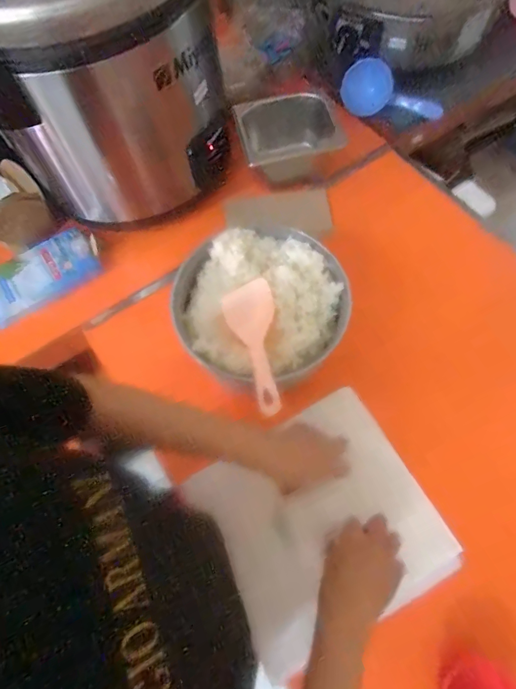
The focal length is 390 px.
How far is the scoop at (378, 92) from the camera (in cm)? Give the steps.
Endpoints: (342, 102), (441, 106)
True size ≈ 20.3 cm
Apparent size = √((441 − 342)² + (106 − 102)²) = 99 px
Distance = focal length × true size / apparent size = 390 × 20.3 / 99 = 80.0 cm
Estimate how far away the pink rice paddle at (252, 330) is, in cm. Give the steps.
Endpoints: (239, 287), (280, 411)
True size ≈ 16.7 cm
Apparent size = √((280 − 239)² + (411 − 287)²) = 131 px
Distance = focal length × true size / apparent size = 390 × 16.7 / 131 = 49.7 cm
